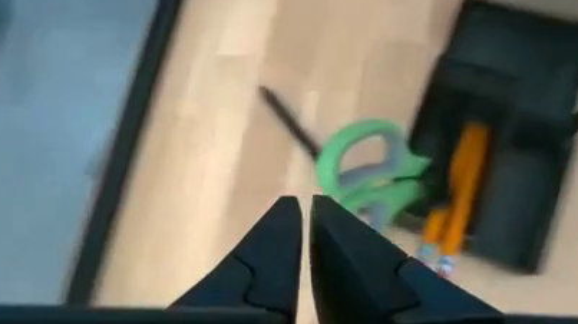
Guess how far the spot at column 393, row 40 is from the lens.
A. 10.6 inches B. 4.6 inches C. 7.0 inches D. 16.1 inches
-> D.
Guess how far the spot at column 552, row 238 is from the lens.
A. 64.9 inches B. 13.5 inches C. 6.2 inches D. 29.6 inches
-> B.
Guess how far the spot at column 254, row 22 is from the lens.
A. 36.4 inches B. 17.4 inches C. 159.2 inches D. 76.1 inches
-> B.
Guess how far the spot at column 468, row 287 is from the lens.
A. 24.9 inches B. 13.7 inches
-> B.
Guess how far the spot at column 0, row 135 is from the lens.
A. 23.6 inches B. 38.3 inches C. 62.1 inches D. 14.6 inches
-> C.
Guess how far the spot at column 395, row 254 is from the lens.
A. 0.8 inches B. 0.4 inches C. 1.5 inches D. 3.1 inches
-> D.
